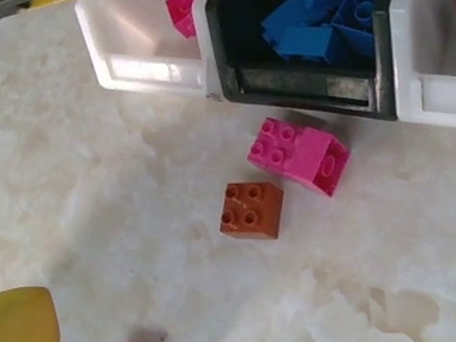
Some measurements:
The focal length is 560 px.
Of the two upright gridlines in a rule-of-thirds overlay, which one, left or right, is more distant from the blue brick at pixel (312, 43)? Left.
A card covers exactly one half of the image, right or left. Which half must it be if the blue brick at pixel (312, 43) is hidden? Right.
